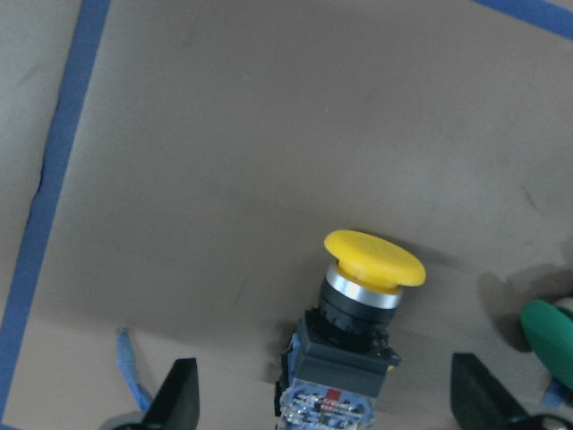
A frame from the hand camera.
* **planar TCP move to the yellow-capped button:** Right 1.7 cm / up 4.3 cm
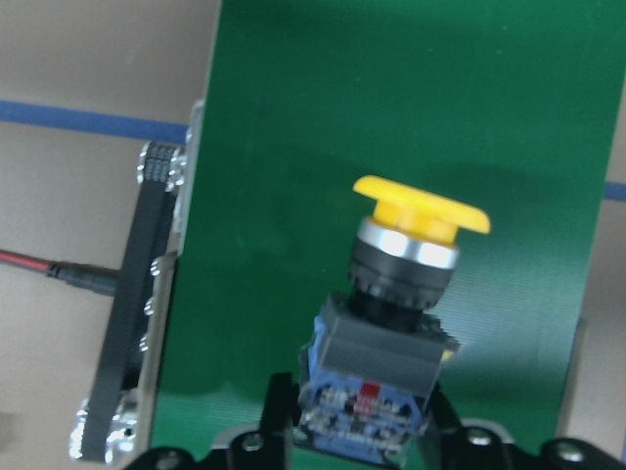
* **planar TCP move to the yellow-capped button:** Right 1.7 cm / up 6.7 cm
